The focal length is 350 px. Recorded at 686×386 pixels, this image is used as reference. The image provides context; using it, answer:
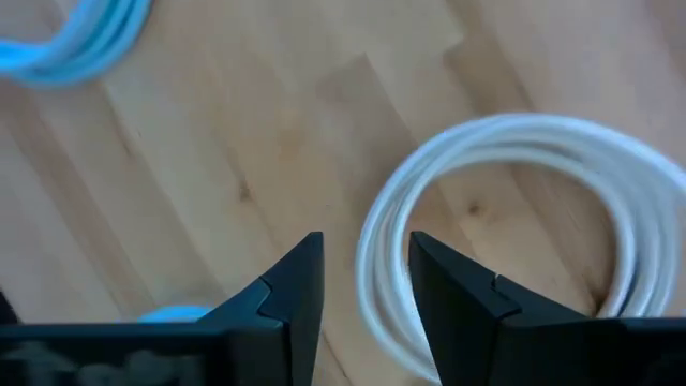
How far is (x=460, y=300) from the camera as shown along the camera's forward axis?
7.3 centimetres

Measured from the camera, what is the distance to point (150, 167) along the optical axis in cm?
20.2

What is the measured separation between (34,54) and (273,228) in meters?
0.16

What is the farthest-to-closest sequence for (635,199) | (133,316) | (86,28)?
(133,316) → (86,28) → (635,199)

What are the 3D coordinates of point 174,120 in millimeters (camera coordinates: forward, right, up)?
(195, -93, 39)

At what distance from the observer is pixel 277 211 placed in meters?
0.19

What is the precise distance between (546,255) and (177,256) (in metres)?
0.20

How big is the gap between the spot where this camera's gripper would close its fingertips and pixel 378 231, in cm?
6.1

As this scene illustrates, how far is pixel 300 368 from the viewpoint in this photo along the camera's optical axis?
2.78 inches

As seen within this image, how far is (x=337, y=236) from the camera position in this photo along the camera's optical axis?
0.604 ft

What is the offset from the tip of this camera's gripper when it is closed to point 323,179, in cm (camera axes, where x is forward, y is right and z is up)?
(7.4, -1.9, 2.5)

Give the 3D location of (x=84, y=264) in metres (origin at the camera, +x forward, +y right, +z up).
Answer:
(0.217, -0.159, -0.045)

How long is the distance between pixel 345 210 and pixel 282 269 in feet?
0.34

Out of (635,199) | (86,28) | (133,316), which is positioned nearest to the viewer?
(635,199)

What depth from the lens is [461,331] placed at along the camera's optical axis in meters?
0.07

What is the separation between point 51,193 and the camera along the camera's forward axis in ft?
0.71

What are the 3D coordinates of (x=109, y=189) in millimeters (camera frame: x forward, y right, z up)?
(208, -137, 1)

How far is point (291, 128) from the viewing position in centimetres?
18.3

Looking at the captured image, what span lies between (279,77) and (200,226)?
93 millimetres

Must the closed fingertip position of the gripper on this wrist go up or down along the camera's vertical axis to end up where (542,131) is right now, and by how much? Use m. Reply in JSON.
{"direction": "up", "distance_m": 0.044}

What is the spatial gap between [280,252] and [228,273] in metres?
0.03

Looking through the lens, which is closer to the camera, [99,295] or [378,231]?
[378,231]

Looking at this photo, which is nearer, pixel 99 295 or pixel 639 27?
pixel 639 27

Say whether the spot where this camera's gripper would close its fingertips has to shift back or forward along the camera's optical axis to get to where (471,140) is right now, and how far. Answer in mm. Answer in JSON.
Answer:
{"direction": "forward", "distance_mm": 45}

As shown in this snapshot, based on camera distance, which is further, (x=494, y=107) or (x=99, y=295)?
(x=99, y=295)

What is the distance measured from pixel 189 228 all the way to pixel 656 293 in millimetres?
227

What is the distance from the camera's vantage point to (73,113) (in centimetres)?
20.6
